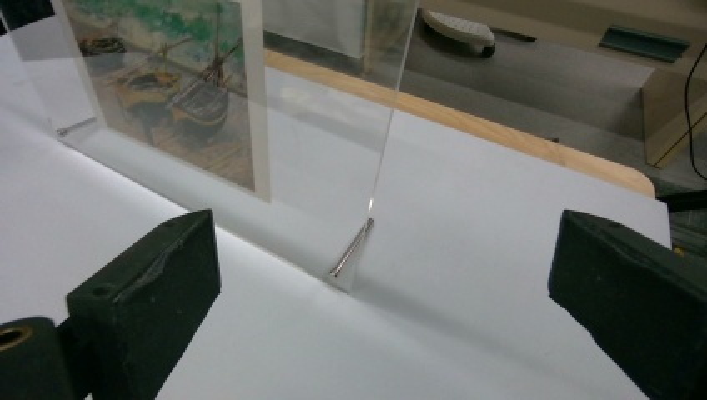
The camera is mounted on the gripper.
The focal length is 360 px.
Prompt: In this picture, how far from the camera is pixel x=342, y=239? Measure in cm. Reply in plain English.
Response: It's 26.5 centimetres away.

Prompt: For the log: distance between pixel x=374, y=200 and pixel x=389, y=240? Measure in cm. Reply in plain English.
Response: Approximately 4.4 centimetres.

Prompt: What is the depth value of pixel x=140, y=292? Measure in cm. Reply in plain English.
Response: I'd say 6.1 centimetres.

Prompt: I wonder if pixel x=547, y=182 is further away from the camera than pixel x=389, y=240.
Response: yes

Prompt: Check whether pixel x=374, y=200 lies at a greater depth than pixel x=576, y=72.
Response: no

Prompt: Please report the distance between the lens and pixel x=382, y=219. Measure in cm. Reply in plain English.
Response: Somewhere near 31.4 centimetres.

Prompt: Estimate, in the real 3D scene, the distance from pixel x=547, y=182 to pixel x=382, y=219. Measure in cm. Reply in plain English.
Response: Around 17.2 centimetres, point to point.

